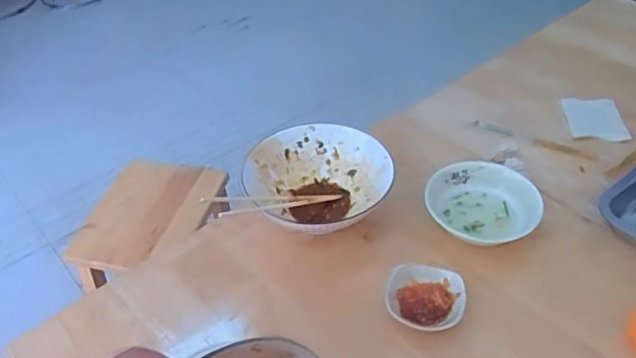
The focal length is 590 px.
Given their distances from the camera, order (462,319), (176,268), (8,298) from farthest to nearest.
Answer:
(8,298) → (176,268) → (462,319)

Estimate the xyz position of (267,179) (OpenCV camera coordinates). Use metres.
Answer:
(-0.071, 0.001, 0.835)

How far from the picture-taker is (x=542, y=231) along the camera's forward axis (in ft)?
2.591

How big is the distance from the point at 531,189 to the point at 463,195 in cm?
9.2

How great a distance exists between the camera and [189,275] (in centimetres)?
77.9

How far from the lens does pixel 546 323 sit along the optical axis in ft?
2.242

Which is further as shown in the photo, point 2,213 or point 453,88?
point 2,213

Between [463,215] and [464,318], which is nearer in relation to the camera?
[464,318]

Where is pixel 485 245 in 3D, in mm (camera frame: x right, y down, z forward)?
(215, 85, 760)

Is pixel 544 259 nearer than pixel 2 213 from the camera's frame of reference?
Yes

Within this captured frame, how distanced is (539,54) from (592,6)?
28.6cm

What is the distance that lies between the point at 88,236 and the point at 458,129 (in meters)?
0.801

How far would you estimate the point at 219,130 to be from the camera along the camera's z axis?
240.9cm

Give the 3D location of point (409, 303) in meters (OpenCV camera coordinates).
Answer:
(0.110, 0.149, 0.709)

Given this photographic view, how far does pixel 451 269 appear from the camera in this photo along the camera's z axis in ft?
2.398

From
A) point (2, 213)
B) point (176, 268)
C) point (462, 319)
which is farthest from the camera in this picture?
point (2, 213)

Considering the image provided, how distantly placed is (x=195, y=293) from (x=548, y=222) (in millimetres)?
480

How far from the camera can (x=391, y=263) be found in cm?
75.7

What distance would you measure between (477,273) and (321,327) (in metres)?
0.208

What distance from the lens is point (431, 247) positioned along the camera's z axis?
764mm

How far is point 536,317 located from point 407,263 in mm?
162

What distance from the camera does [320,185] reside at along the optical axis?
0.855 metres

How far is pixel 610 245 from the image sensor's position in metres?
0.784
